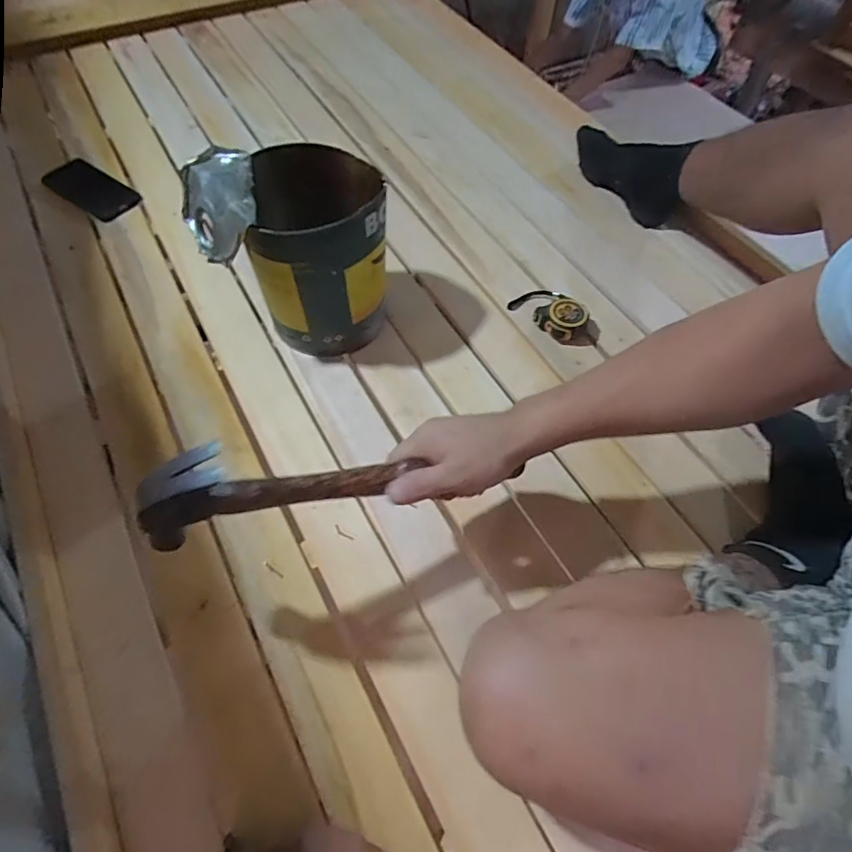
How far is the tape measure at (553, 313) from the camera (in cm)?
72.4
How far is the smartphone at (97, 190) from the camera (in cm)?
83.1
